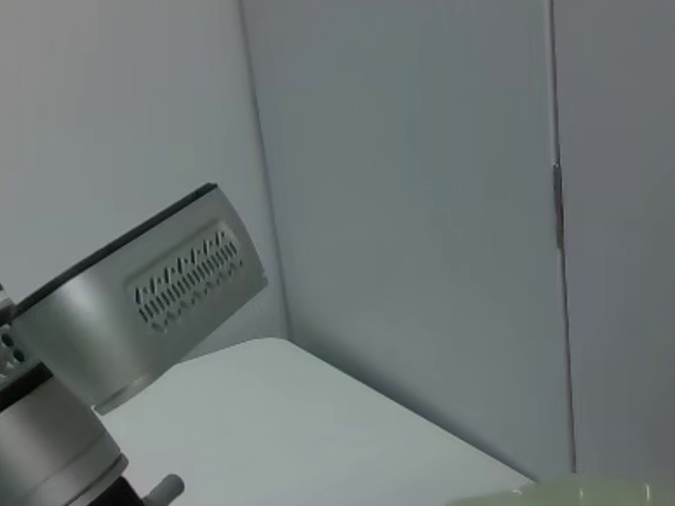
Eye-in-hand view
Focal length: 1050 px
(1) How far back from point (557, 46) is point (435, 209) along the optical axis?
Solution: approx. 13.8cm
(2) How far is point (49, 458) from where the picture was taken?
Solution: approx. 34.7cm
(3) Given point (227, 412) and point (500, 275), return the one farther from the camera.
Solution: point (227, 412)
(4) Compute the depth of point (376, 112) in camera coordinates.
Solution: approx. 71.4cm
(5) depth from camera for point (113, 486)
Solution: approx. 35.8cm
